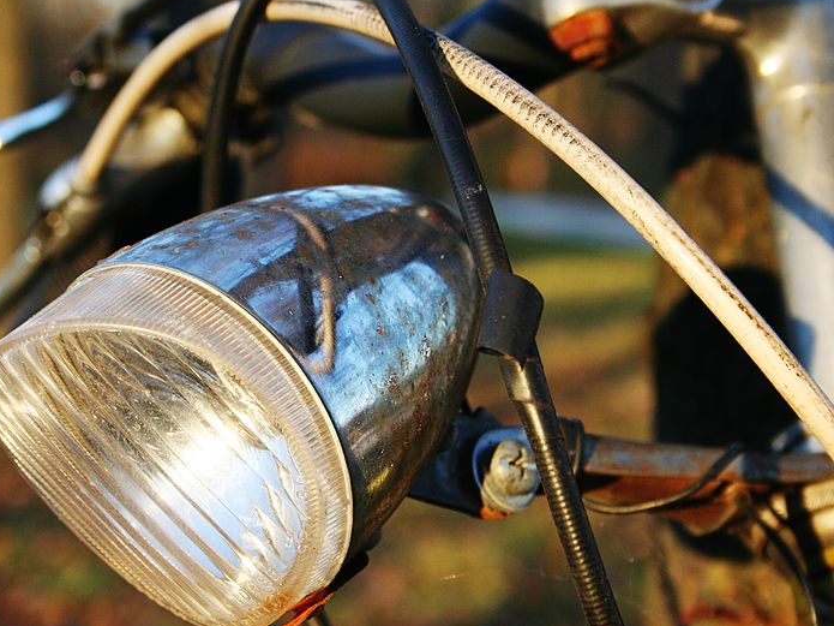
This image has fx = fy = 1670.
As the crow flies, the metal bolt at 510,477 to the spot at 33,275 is 6.6 in.
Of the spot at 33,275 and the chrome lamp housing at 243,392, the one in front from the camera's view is the chrome lamp housing at 243,392.
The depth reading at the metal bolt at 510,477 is 12.5 in.
